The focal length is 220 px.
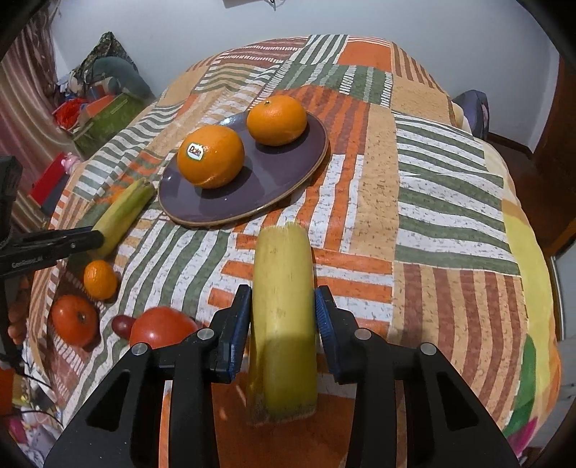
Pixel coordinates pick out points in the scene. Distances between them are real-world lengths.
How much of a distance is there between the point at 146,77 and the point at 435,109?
169.2 cm

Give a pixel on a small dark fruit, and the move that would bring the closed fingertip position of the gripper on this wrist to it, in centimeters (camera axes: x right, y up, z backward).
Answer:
(120, 324), offset (-12.2, -2.7, 0.3)

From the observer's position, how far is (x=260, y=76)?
0.334 m

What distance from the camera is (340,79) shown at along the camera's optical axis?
29.4 cm

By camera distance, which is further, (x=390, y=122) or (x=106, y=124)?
(x=106, y=124)

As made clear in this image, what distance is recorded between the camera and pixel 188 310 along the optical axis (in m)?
0.141

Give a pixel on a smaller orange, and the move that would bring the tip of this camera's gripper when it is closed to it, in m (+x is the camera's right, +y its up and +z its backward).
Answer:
(277,120), offset (-0.005, 0.153, -0.069)

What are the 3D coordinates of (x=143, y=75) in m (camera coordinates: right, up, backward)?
(-0.965, 1.143, -1.005)

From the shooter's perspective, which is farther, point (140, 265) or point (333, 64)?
point (333, 64)

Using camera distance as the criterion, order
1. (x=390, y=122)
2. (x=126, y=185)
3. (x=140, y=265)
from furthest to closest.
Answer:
(x=126, y=185) > (x=390, y=122) > (x=140, y=265)

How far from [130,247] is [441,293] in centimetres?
27.3

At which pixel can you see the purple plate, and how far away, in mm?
[273, 172], 206 mm

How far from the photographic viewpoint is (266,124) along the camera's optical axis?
0.201 meters

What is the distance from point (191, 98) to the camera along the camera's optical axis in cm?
37.4

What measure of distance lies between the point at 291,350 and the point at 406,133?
0.246m

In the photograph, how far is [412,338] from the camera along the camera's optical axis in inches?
3.86

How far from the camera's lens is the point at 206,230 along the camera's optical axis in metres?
0.181

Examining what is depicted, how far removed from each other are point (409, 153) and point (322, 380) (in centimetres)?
21.5

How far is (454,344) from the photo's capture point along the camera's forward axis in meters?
0.089

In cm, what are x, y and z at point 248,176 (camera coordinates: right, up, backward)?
(-3.3, 6.1, -21.3)
